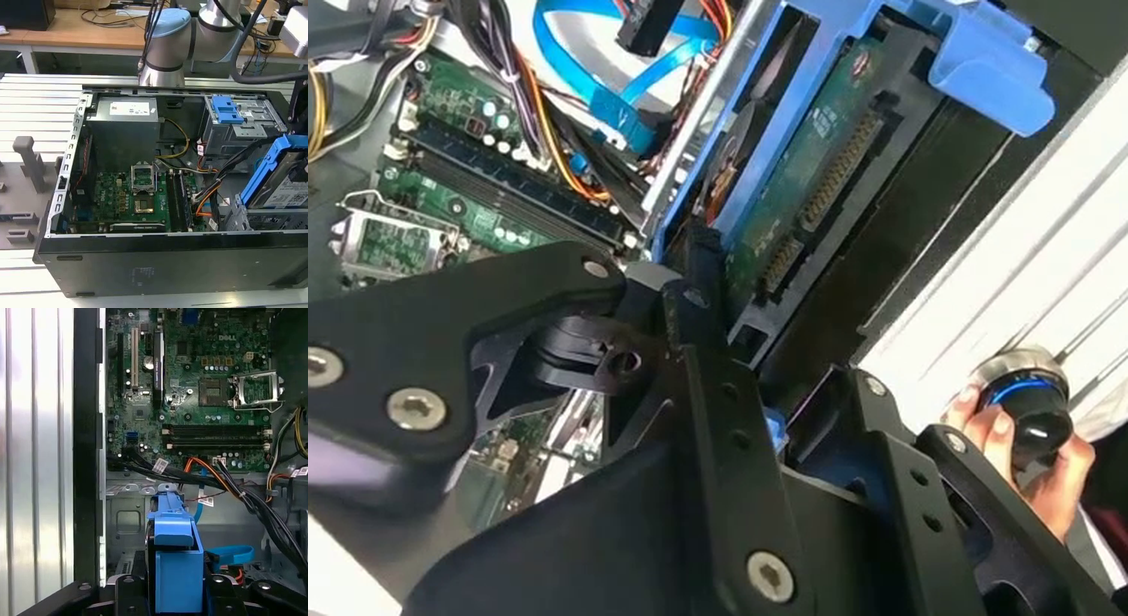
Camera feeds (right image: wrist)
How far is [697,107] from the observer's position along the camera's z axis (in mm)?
217

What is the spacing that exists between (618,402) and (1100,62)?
0.178m

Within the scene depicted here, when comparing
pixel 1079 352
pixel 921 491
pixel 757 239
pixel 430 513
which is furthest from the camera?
pixel 1079 352

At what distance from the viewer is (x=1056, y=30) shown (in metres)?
0.177

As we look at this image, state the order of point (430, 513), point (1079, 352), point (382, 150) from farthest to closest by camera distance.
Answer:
point (1079, 352), point (382, 150), point (430, 513)

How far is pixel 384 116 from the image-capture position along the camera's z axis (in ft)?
1.169

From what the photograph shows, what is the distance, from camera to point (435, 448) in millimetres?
62

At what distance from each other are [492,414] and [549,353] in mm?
14

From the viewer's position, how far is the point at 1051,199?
0.384 m

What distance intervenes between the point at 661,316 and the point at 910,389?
1.276 ft

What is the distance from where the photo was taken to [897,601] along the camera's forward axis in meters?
0.071

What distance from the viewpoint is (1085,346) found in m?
0.438

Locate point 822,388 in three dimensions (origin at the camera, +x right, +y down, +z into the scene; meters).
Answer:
(0.022, 0.017, 0.125)

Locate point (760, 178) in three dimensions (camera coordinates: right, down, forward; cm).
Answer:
(1.0, -3.1, 14.5)

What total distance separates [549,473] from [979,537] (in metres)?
0.425

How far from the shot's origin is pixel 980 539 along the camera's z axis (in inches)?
4.06

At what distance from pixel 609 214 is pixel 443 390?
30.5 centimetres

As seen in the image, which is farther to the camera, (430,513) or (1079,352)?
(1079,352)

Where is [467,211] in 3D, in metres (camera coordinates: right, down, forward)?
(-0.161, -0.062, 0.378)

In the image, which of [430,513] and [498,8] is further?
[498,8]

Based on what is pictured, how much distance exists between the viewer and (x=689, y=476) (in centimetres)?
7.4

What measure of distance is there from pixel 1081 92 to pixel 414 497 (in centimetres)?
20.9

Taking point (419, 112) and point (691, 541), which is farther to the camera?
point (419, 112)
